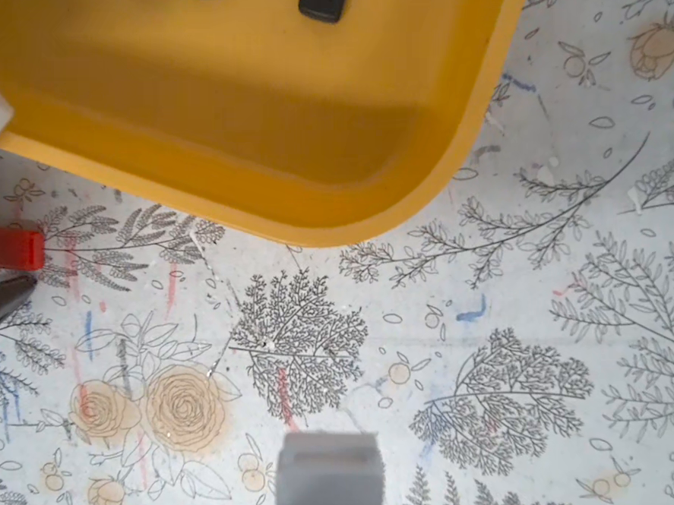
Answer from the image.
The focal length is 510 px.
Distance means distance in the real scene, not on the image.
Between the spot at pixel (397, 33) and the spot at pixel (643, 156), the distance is 11cm.
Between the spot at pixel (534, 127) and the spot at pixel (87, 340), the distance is 21cm.
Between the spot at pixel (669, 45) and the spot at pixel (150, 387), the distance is 25cm.
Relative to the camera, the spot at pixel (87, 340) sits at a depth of 23cm.
